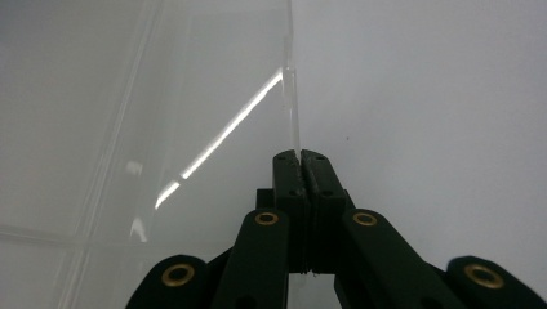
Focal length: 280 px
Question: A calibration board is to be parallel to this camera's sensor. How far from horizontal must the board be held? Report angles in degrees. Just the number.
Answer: 28

